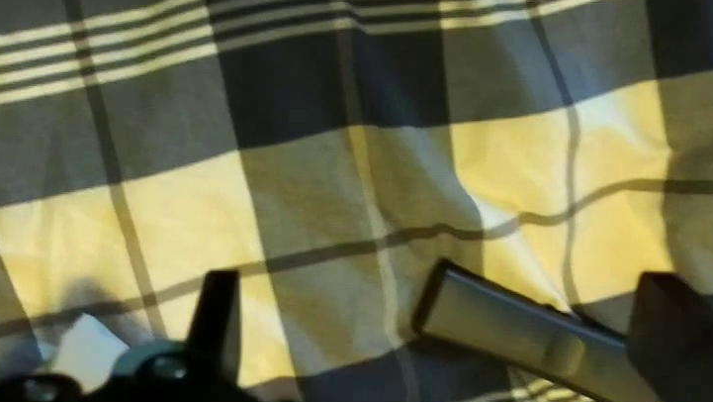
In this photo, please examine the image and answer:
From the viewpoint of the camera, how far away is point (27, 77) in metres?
0.416

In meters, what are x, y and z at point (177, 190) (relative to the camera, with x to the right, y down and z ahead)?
(-0.111, -0.006, 0.443)

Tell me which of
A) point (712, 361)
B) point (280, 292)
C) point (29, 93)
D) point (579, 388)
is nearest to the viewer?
point (712, 361)

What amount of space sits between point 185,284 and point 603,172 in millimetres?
290

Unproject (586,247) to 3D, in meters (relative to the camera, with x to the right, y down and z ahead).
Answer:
(0.162, 0.033, 0.530)

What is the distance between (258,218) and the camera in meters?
0.459

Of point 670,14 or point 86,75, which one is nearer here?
point 86,75

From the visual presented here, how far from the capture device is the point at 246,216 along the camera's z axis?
1.501 ft

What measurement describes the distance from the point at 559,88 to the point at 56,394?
430mm

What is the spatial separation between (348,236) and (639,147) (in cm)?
20.7

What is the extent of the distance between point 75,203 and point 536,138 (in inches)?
11.58

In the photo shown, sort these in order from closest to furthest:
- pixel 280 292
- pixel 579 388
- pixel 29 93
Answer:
pixel 29 93, pixel 280 292, pixel 579 388

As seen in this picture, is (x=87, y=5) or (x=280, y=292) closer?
(x=87, y=5)

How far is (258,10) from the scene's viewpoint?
0.436m

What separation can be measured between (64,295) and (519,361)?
0.311 meters

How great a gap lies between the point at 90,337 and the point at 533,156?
0.980 feet

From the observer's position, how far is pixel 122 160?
0.432 meters

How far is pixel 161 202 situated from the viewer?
0.441 m

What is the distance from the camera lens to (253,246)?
46.3 centimetres

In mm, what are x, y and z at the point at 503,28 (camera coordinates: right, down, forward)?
(92, -109, 471)

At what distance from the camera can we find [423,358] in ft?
1.664

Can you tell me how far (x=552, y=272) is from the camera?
52.7 cm

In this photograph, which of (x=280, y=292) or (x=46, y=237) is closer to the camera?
(x=46, y=237)
